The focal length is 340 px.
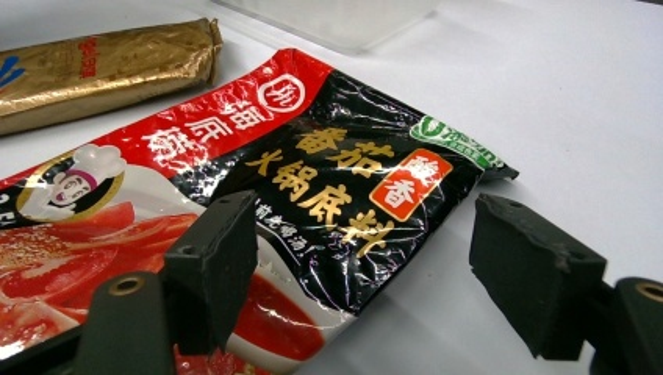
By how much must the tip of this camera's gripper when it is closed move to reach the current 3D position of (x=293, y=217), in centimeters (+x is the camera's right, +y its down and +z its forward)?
(-2.3, 0.5, 1.8)

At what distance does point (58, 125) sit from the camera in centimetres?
21.7

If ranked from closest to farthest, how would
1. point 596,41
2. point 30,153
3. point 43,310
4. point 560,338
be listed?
point 560,338, point 43,310, point 30,153, point 596,41

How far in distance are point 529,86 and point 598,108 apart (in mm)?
42

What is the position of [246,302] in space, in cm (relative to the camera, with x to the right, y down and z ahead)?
(-2.6, 3.5, 10.3)

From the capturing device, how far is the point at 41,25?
326 mm

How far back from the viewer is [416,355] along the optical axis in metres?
0.119

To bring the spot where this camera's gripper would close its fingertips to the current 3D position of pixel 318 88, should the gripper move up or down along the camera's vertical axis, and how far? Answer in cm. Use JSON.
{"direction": "up", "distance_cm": 6.0}

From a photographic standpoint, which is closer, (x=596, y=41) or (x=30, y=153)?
(x=30, y=153)

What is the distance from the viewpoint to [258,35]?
29.5 centimetres

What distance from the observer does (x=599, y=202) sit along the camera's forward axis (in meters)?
0.161

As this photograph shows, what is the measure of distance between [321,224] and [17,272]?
9.5cm

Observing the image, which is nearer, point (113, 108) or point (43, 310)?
point (43, 310)

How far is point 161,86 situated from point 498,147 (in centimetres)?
20.8

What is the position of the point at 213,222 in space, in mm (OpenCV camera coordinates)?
(-26, 8, 76)

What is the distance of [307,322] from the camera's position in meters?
0.100

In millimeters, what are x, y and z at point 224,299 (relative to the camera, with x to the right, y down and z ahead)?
(-22, 23, 71)

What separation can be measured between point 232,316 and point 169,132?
0.375 ft

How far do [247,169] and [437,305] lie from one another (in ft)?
0.318

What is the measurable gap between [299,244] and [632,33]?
331 mm

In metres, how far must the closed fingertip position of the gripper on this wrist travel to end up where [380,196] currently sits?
0.020

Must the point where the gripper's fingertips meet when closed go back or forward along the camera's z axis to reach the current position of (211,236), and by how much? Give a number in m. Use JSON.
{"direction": "back", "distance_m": 0.043}

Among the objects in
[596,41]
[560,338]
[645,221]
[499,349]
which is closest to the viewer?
[560,338]

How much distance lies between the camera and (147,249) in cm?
11.5

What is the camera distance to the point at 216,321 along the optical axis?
6.7 centimetres

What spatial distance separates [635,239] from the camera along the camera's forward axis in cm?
14.6

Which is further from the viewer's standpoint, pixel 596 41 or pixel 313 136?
pixel 596 41
